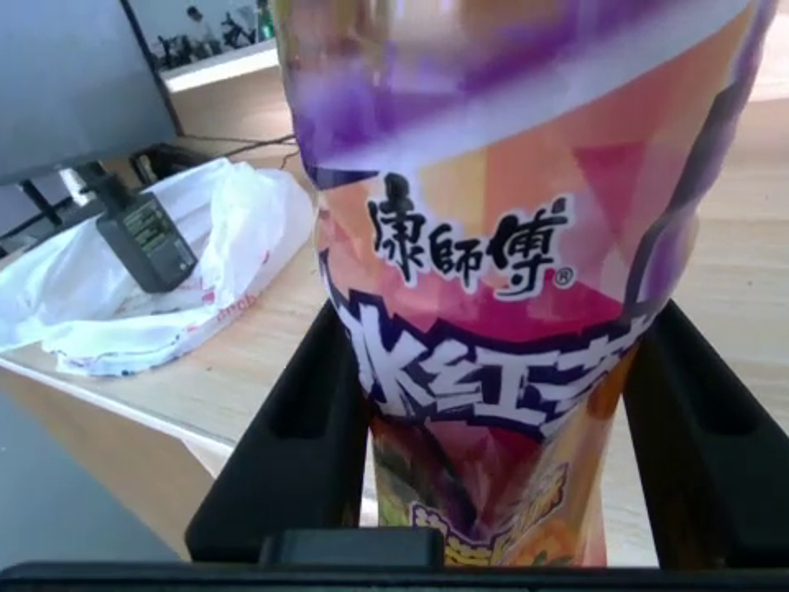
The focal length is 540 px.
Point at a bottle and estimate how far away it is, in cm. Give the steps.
Pixel: (145, 239)
Edges: (101, 178), (178, 285)
Apparent span = √((178 - 101)² + (285 - 178)²) = 132 px
Real span ≈ 13.3 cm
Distance = focal length × real span / apparent span = 540 × 13.3 / 132 = 54.4 cm
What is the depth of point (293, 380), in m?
0.090
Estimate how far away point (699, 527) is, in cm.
7.5
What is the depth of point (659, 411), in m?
0.093
